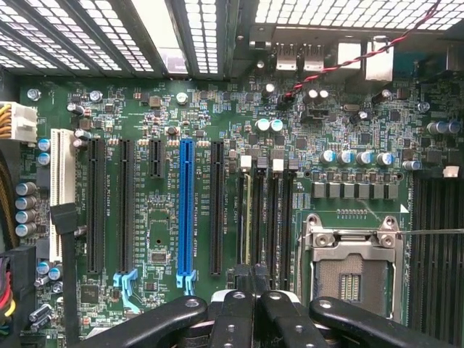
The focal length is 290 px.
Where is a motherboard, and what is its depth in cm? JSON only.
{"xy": [192, 179], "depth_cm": 19.0}
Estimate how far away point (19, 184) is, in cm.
18.6
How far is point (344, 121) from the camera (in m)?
0.20
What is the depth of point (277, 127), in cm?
19.1
